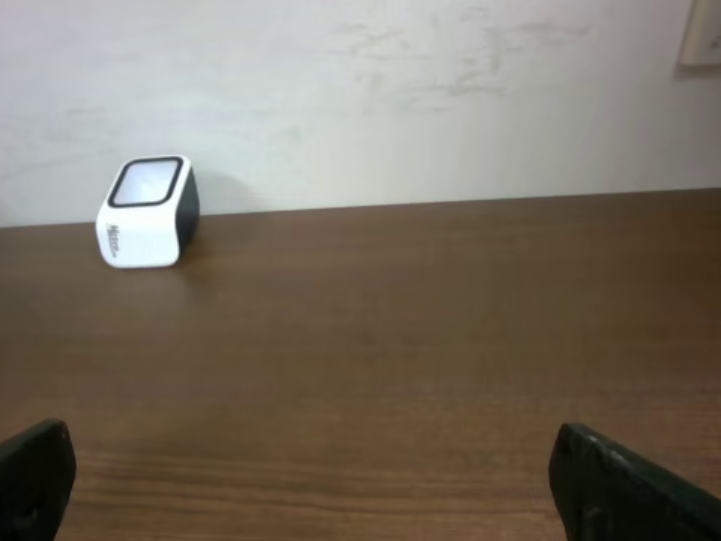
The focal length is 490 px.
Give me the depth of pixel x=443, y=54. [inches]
21.3 inches.
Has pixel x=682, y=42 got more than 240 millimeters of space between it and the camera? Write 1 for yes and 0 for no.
1
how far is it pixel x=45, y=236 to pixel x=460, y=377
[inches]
22.1 inches.
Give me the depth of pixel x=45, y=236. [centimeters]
60.3 centimeters.
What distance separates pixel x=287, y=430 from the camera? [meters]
0.312 meters.
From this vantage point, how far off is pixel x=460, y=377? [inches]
13.8 inches.
